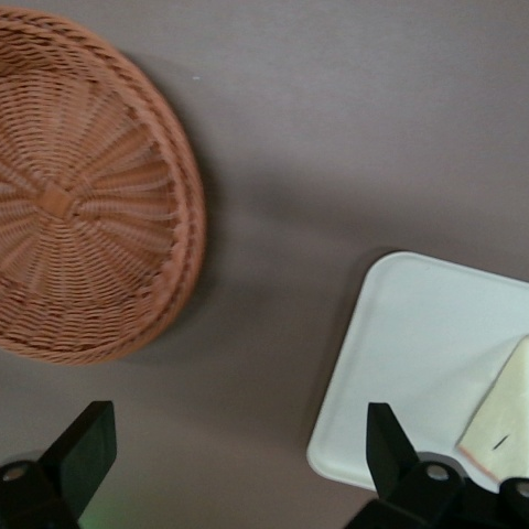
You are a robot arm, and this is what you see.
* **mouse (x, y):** Not found.
